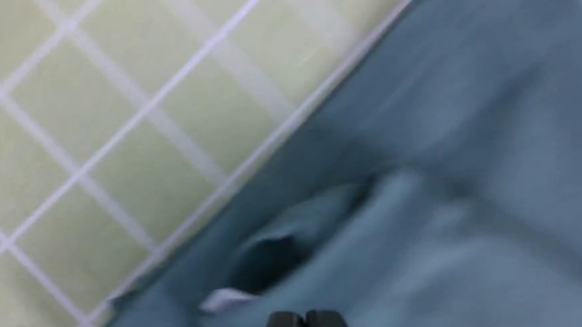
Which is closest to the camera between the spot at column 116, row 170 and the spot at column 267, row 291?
the spot at column 267, row 291
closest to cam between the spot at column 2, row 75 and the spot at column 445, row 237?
the spot at column 445, row 237
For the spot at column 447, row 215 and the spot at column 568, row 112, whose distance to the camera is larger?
the spot at column 568, row 112
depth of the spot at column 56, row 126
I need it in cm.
roughly 26.3cm
